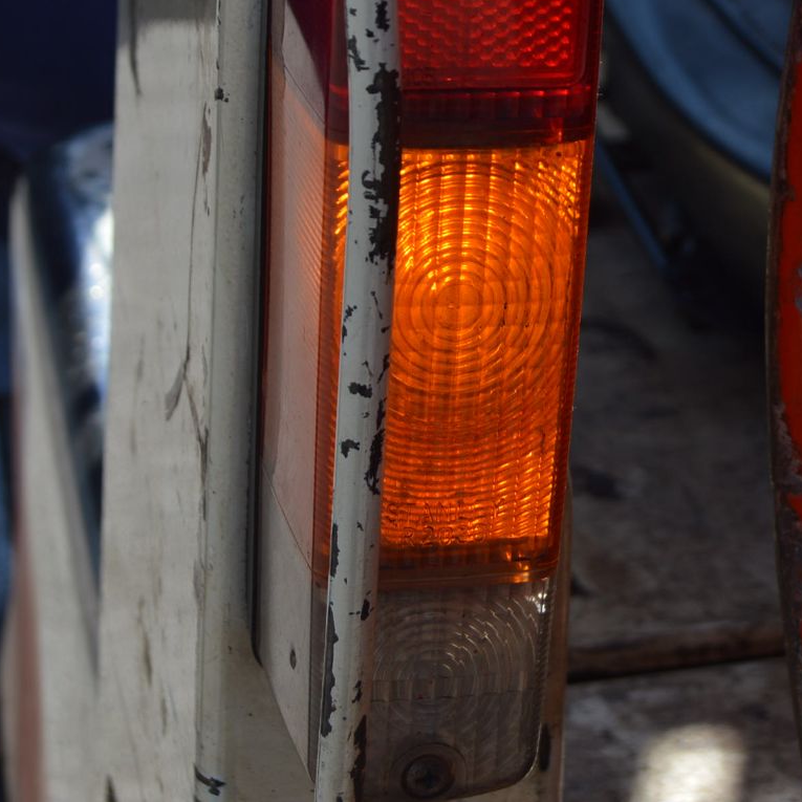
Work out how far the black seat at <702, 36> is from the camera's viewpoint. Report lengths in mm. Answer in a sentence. The black seat at <702, 36> sits 1224mm from the camera.
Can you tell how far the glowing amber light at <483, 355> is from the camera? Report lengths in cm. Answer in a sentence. Along the camera's viewing axis, the glowing amber light at <483, 355> is 74.7cm out.
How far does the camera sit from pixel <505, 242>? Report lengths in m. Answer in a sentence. Pixel <505, 242> lies at roughly 0.740m from the camera.
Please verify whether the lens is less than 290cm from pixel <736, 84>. yes
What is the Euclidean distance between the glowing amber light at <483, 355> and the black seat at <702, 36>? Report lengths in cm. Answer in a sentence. The segment joining the glowing amber light at <483, 355> and the black seat at <702, 36> has a length of 49.4cm.
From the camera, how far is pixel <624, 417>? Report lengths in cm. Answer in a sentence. The distance between the lens and pixel <624, 417> is 115.7cm.
